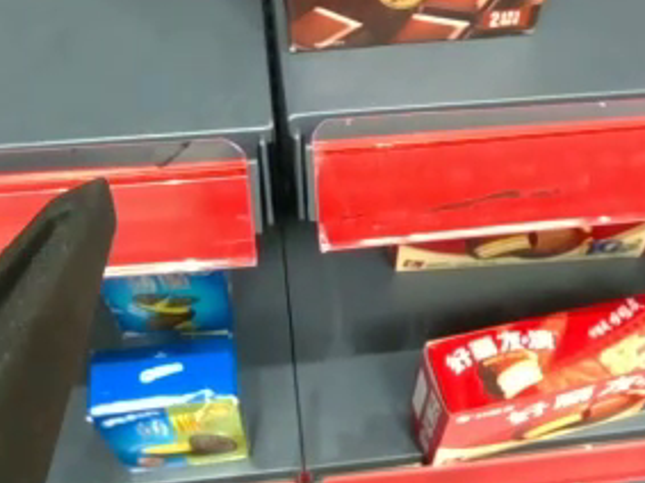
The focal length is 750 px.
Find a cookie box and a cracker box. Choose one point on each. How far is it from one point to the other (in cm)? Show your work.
Cookie box: at (160, 388), depth ~ 51.5 cm
Cracker box: at (541, 377), depth ~ 55.1 cm
Offset across the image ~ 27.3 cm
Depth offset = 55.1 - 51.5 = 3.6 cm
Distance = sqrt(offset across the image**2 + depth offset**2) = sqrt(27.3**2 + 3.6**2) = 27.5 cm
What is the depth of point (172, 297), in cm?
61.2
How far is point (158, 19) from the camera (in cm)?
28.5
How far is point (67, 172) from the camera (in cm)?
25.2
